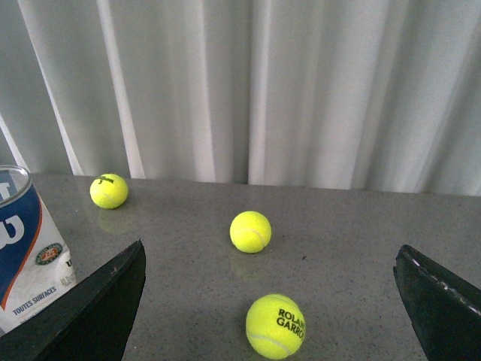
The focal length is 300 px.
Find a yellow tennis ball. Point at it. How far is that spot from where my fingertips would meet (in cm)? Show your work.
Where the fingertips would meet: pixel (264, 251), depth ~ 10.0 cm
Yellow tennis ball: pixel (274, 323), depth ~ 31.5 cm
Forward = object depth - fingertip depth = 31.5 - 10.0 = 21.5 cm
Right of the fingertips ~ 2.8 cm
Down from the fingertips ~ 12.4 cm
Distance = sqrt(forward**2 + right**2 + down**2) = sqrt(21.5**2 + 2.8**2 + 12.4**2) = 25.0 cm
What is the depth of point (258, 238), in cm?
46.6
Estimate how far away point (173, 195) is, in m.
0.650
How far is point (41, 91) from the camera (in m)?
0.631
